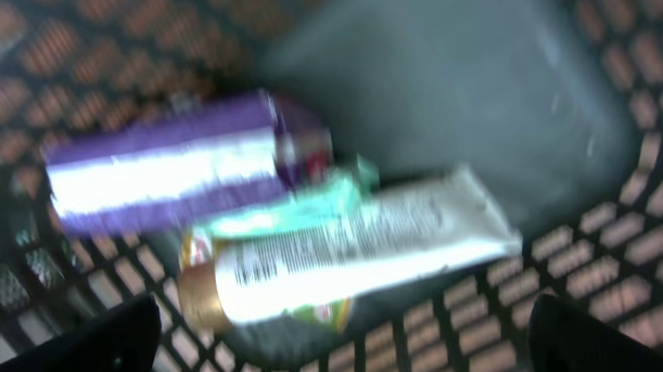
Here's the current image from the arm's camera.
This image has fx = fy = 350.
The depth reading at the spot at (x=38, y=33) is 5.6 in.
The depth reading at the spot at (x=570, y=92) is 9.7 in.
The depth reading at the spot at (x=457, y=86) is 10.1 in.
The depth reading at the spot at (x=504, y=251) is 8.2 in.
